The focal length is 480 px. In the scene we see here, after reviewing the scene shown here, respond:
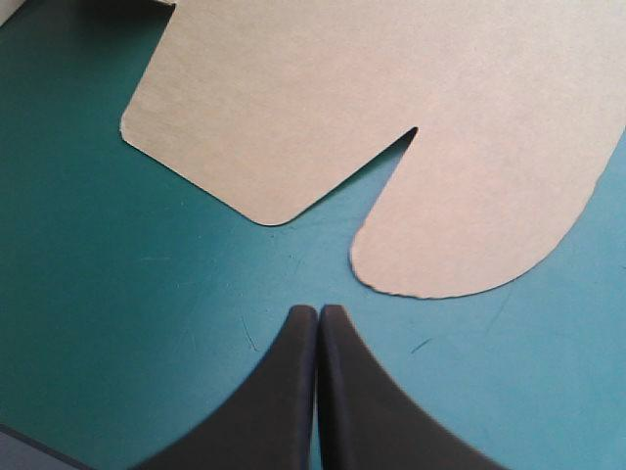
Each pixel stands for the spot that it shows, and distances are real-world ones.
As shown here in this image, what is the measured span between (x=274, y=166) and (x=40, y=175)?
12.7cm

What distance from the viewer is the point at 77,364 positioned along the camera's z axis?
0.223 m

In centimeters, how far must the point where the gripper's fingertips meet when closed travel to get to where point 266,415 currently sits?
5.1

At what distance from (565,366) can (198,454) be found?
214 millimetres

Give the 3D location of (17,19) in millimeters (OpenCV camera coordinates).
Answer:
(-191, -125, 316)

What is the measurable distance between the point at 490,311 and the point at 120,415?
0.176 meters

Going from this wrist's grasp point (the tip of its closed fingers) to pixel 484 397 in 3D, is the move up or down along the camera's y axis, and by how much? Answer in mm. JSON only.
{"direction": "down", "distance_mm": 51}

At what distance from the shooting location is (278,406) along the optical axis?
0.075m

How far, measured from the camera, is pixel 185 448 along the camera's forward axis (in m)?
0.063

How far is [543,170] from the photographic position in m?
0.254

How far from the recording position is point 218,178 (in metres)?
0.266

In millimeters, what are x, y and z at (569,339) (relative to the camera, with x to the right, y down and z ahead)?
(121, 60, 230)

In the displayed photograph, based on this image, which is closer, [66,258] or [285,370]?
[285,370]

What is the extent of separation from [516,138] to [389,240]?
0.089 m

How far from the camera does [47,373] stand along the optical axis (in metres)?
0.221

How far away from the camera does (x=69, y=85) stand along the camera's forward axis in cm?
29.4

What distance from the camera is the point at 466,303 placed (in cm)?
23.7

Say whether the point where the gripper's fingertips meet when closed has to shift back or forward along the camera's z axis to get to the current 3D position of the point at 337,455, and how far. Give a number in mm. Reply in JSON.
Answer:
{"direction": "back", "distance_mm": 58}

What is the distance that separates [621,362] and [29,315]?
0.278 m

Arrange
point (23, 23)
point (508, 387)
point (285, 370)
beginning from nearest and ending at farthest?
point (285, 370) → point (508, 387) → point (23, 23)

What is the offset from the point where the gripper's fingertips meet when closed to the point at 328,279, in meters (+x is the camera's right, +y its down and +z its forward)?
(0.007, 0.002, 0.121)

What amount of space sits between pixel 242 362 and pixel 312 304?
4.3cm

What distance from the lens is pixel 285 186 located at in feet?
0.870

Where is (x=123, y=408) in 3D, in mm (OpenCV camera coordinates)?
(-83, 87, 215)

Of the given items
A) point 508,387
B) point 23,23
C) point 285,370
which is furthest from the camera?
point 23,23

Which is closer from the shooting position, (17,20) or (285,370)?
(285,370)
